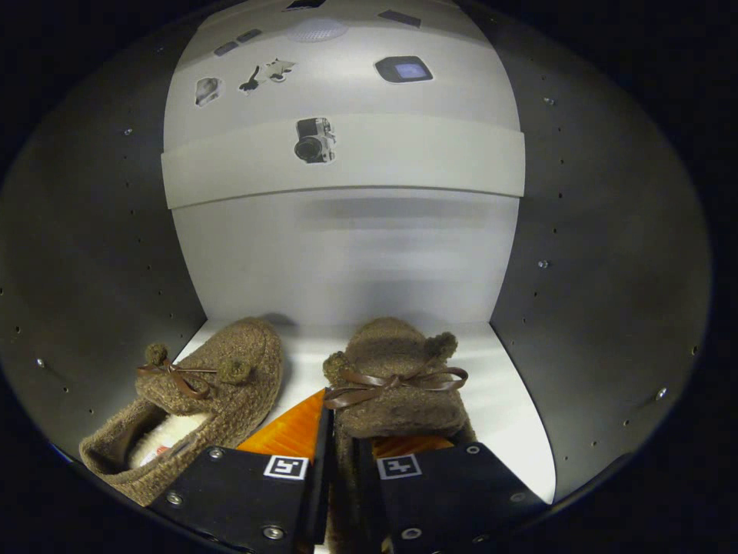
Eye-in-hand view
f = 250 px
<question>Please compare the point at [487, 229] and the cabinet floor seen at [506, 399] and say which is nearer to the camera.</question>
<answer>Weighing the point at [487, 229] against the cabinet floor seen at [506, 399] for camera distance, the nearer is the cabinet floor seen at [506, 399].</answer>
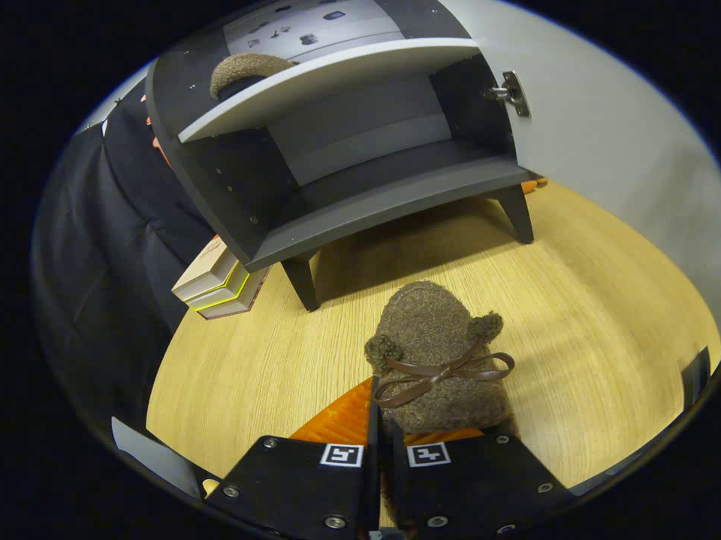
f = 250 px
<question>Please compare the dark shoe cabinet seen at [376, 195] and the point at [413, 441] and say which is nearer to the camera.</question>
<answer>Weighing the dark shoe cabinet seen at [376, 195] against the point at [413, 441] for camera distance, the nearer is the point at [413, 441].</answer>
